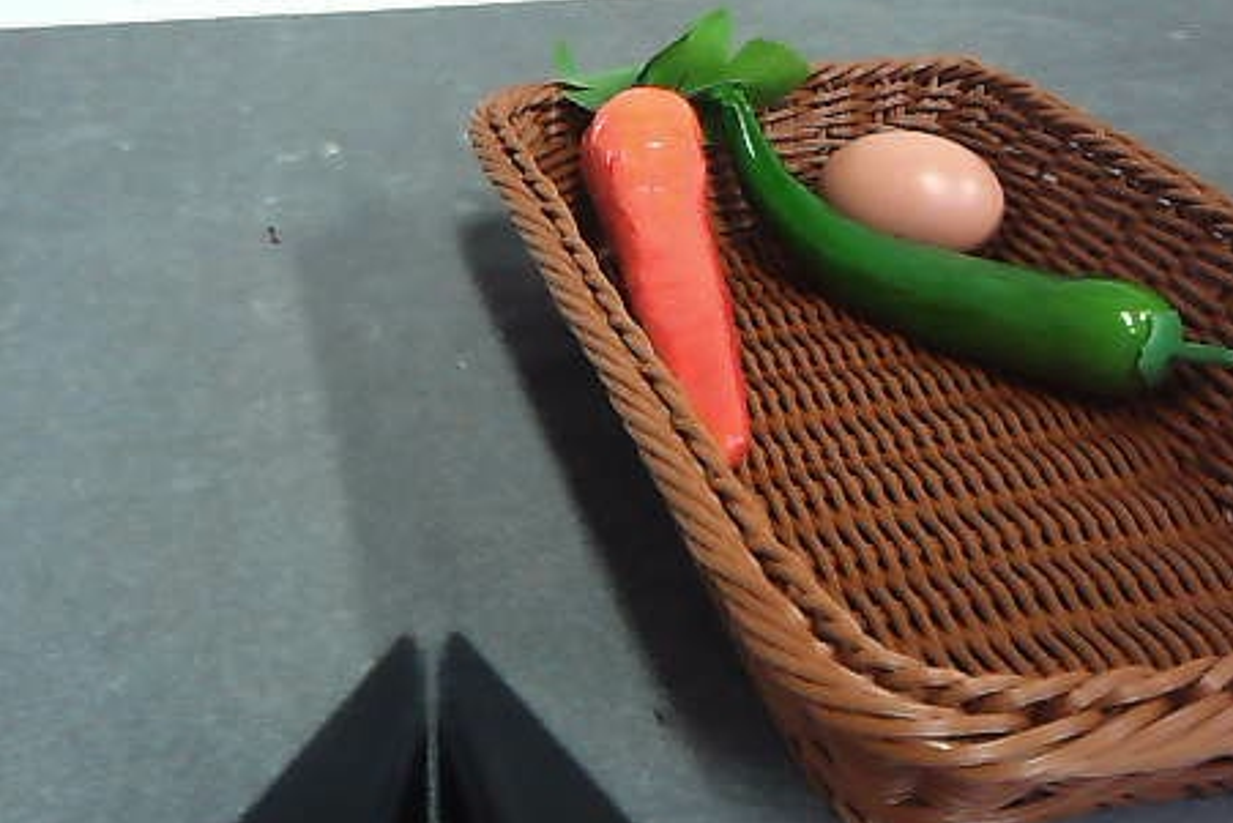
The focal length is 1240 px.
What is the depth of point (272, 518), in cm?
33.5
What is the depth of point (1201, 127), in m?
0.562
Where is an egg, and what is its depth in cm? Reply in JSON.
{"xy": [911, 190], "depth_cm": 40.4}
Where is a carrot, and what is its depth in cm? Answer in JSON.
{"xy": [671, 250], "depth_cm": 35.9}
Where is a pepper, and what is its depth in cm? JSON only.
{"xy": [947, 291], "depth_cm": 36.4}
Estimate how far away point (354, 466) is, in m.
0.354
